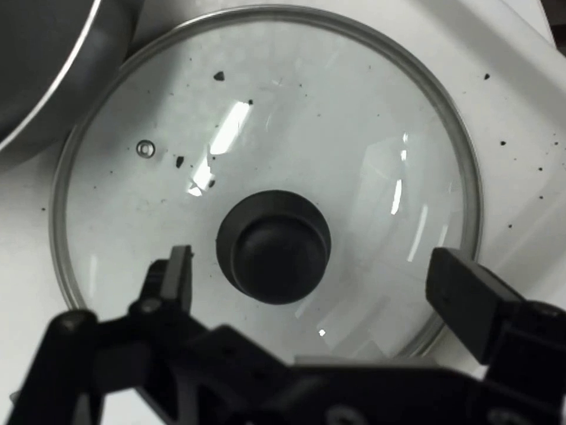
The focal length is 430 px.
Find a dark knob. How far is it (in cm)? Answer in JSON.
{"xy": [274, 234], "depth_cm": 20.8}
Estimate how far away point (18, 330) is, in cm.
27.9
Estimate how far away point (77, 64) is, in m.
0.155
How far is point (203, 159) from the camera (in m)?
0.257
